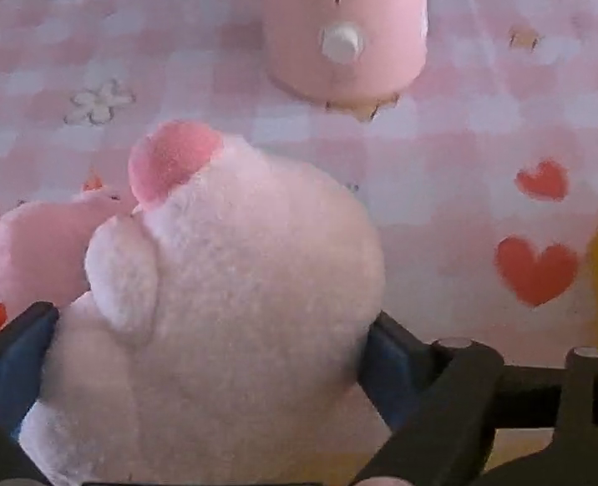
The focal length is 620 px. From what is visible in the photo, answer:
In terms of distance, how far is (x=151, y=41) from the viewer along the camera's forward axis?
0.358m

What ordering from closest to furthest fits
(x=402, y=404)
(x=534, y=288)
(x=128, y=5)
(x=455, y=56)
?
(x=402, y=404)
(x=534, y=288)
(x=455, y=56)
(x=128, y=5)

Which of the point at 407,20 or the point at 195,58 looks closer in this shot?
the point at 407,20

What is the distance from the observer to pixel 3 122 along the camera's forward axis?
32.2 cm

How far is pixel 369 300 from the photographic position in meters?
0.124

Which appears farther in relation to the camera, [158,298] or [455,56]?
[455,56]

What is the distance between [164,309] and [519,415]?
0.216 ft

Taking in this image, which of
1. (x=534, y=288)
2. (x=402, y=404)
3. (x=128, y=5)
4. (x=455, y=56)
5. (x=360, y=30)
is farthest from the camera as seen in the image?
(x=128, y=5)

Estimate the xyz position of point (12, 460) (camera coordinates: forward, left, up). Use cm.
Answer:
(6.2, 3.1, -2.5)

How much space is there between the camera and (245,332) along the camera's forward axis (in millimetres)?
116

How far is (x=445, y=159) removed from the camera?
0.280 meters

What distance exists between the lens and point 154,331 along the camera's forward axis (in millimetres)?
115

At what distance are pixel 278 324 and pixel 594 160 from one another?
0.217 meters

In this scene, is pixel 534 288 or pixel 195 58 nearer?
pixel 534 288

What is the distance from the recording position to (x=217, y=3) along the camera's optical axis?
14.91 inches

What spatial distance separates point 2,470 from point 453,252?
211mm

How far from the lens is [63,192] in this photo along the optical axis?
0.932 ft

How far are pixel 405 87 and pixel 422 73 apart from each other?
0.016 metres

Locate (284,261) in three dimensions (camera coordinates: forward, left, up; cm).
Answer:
(11.7, 0.3, -0.4)

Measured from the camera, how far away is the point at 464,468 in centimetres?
7.1

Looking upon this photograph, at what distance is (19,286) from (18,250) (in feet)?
0.041

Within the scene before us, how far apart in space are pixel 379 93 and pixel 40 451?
0.781 ft

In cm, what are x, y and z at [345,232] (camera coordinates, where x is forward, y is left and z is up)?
(12.3, -0.9, 0.2)
